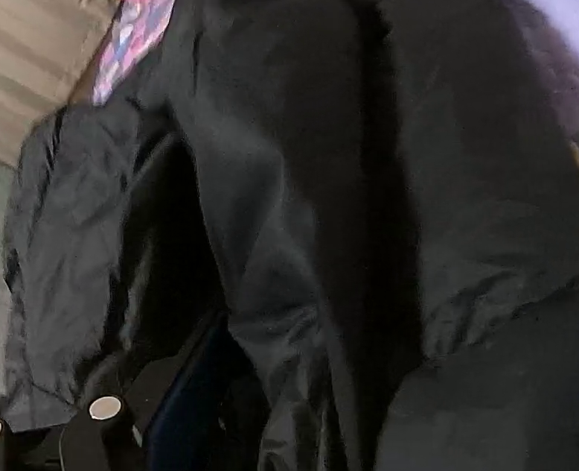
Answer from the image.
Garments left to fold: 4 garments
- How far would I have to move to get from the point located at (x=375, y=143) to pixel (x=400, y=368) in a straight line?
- Somewhere around 0.043 meters.
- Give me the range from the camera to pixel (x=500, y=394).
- The depth is 0.060 meters.
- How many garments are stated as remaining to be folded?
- There are 4 garments remaining to be folded.
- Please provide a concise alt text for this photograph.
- A close-up view of crumpled black fabric with deep folds.
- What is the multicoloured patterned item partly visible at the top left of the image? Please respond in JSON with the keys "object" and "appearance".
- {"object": "uncertain, possibly a piece of patterned fabric", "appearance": "a small multicoloured patch with pink and blue tones"}
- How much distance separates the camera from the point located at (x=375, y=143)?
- 0.087 meters, roughly.
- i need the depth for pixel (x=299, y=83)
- Maybe 0.083 meters.
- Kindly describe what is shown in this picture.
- The picture shows dark, slightly shiny cloth gathered into folds and filling most of the view, with a small pale round object near the lower left and bits of patterned and purple material at the upper edges.
